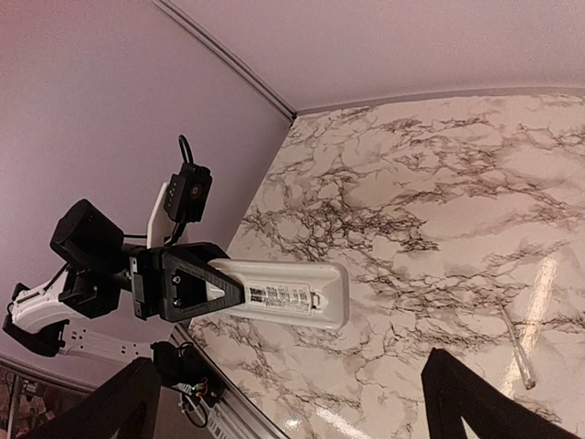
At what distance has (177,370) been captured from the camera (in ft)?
1.97

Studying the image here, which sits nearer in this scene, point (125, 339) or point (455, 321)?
point (455, 321)

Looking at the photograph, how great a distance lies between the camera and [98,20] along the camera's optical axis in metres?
0.60

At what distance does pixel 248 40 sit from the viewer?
29.21 inches

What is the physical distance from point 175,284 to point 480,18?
0.58 m

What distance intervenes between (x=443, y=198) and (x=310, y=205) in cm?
30.2

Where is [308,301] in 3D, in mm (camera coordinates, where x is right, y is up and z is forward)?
(16, -59, 215)

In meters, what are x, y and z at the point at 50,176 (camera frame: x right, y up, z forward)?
(-0.555, 0.095, 0.600)

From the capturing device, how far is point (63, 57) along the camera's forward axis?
1.867 ft

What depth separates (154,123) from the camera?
0.75 meters

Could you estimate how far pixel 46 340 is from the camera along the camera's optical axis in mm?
414

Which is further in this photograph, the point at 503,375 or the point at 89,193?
the point at 89,193

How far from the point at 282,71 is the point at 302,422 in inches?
32.55

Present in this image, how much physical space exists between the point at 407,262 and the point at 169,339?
70.8 centimetres

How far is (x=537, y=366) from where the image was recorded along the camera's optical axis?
0.27 m

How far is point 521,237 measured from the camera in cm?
35.2

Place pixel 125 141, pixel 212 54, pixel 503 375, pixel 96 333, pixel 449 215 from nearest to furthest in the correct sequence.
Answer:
pixel 503 375
pixel 449 215
pixel 96 333
pixel 125 141
pixel 212 54

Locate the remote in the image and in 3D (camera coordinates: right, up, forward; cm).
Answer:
(283, 294), at (-0.1, -5.6, 22.4)
